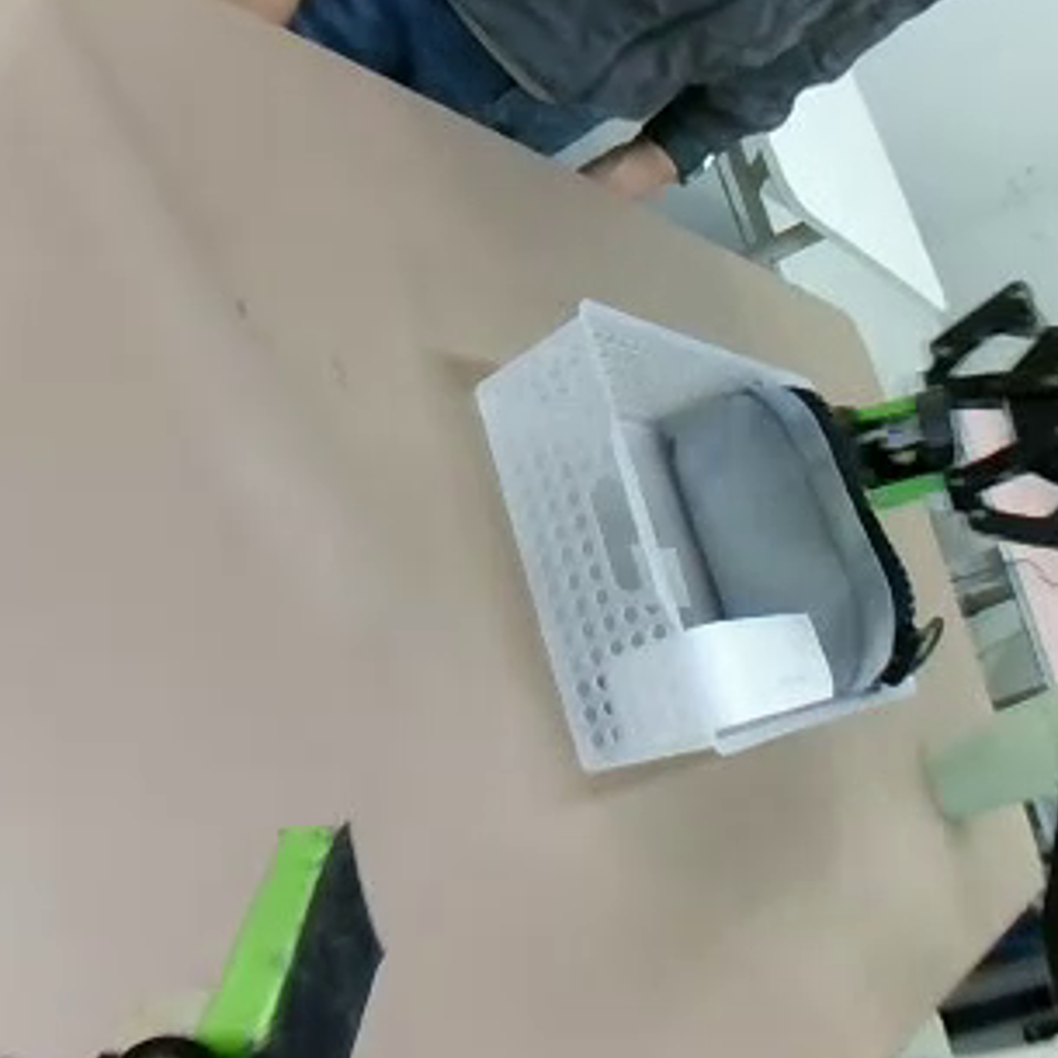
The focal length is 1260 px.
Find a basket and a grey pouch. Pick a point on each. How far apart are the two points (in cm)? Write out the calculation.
Basket: at (660, 678), depth ≈ 53.3 cm
Grey pouch: at (792, 542), depth ≈ 70.9 cm
Gap in the image plane ≈ 9.4 cm
Depth gap = 70.9 − 53.3 = 17.6 cm
Total distance = √(gap in the image plane² + depth gap²) = √(9.4² + 17.6²) = 20.0 cm
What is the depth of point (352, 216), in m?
0.574
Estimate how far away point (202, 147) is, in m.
0.498
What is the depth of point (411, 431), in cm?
55.1
